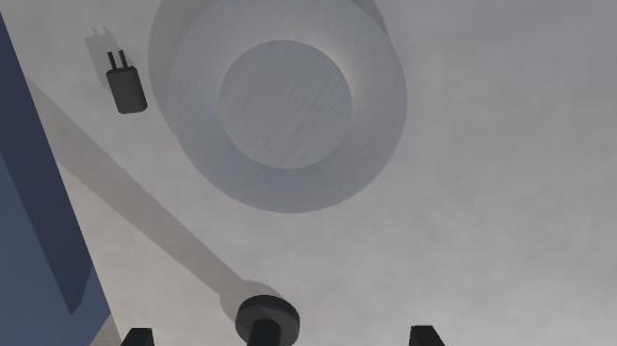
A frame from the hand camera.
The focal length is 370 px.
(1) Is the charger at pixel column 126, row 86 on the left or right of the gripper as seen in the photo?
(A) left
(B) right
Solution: (A) left
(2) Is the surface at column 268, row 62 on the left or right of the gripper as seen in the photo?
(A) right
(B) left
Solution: (B) left
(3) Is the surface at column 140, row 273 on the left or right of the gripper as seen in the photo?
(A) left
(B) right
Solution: (A) left
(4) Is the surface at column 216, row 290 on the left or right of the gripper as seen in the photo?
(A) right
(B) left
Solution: (B) left
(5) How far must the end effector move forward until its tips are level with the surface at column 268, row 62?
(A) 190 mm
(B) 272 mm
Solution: (B) 272 mm
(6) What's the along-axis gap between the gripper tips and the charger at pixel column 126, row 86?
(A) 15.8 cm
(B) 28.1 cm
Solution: (B) 28.1 cm
